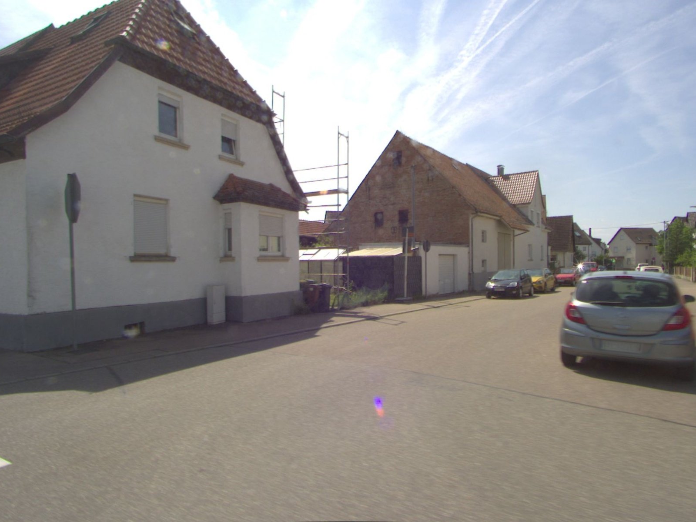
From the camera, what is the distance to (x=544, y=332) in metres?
10.1

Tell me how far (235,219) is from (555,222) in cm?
6733

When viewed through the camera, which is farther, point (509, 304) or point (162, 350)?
point (509, 304)

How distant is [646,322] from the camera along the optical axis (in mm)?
5862

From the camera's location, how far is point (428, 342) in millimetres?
8645

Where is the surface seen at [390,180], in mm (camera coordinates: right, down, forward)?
(2914, -5294, 29419)

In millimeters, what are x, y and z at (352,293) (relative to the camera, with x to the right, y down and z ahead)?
(190, 1377, 18904)

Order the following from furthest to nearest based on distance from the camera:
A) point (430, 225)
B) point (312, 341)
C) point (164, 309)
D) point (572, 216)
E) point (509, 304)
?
point (572, 216) > point (430, 225) > point (509, 304) > point (164, 309) > point (312, 341)

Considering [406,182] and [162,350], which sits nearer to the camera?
[162,350]

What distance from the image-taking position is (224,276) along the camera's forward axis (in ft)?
40.0

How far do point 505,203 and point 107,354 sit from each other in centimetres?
3448

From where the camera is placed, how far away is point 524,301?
62.4 feet

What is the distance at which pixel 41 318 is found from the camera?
7.97 meters

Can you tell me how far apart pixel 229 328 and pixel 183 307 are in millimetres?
1297

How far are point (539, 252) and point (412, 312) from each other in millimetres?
29765

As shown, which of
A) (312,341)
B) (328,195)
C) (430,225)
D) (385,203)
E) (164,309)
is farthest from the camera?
(385,203)

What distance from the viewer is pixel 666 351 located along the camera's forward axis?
224 inches

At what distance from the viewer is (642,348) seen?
5.83 metres

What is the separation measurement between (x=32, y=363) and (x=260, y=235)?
21.5 ft

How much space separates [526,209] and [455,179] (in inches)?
456

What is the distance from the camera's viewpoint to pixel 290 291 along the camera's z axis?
45.3 feet

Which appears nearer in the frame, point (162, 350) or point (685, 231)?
point (162, 350)

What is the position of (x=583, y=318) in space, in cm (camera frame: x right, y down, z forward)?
(349, 82, 633)
